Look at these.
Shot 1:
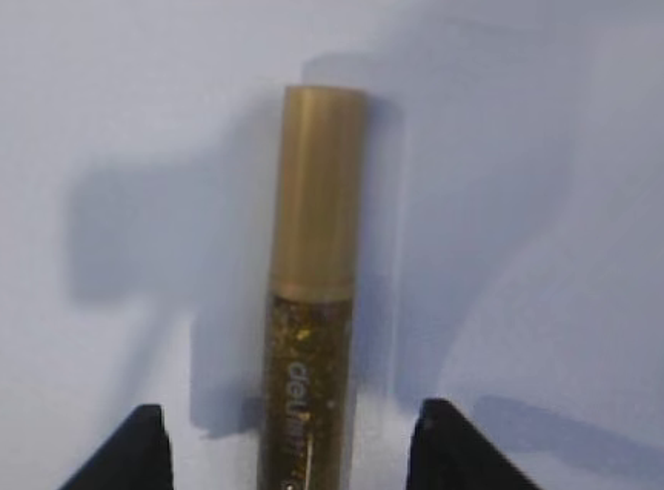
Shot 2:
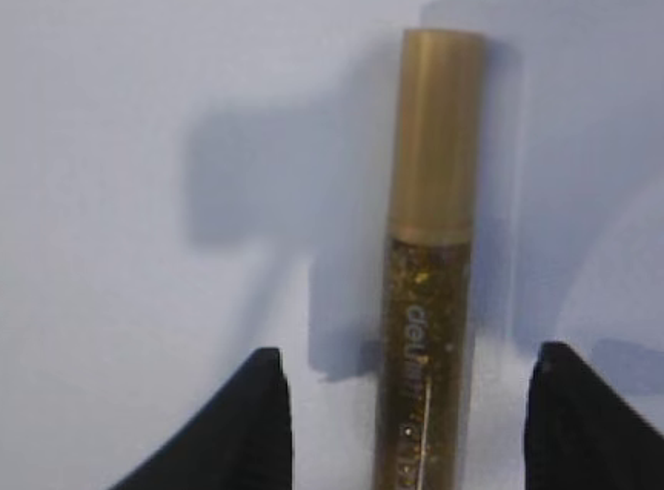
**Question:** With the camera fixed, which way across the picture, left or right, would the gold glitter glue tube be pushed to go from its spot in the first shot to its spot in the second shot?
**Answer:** right

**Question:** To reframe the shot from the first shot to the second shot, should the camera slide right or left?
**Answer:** left

